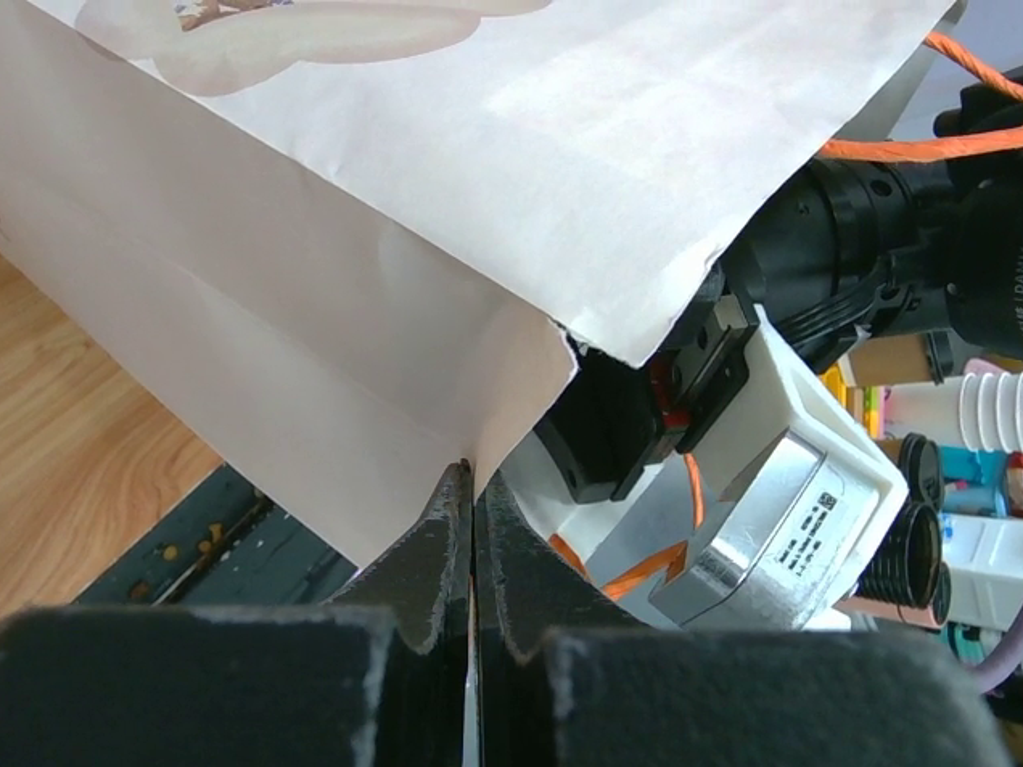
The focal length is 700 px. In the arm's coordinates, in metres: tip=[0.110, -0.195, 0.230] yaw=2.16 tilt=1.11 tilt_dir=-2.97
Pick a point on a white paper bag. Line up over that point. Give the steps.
White paper bag: pixel (314, 192)
Spot straight below the gripper: (163, 448)
Gap right in the image: about -0.042 m (measured in the arm's xy plane; from this camera angle, the point appears right of the landing spot)
Gap up in the image: about 0.050 m
Image right, in the arm's axes = (cos(yaw), sin(yaw)) = (cos(2.16), sin(2.16)) = (-0.556, 0.831)
Image up, in the arm's axes = (-sin(yaw), cos(yaw)) = (-0.831, -0.556)
Move = gap right * image right + gap up * image up = -0.042 * (-0.556, 0.831) + 0.050 * (-0.831, -0.556) = (-0.018, -0.063) m
New position = tip + move = (0.110, -0.195) + (-0.018, -0.063) = (0.092, -0.258) m
Distance to move = sqrt((-0.018)^2 + (-0.063)^2) = 0.066 m
Lined up already (within 0.02 m)? 0.066 >= 0.02, so no
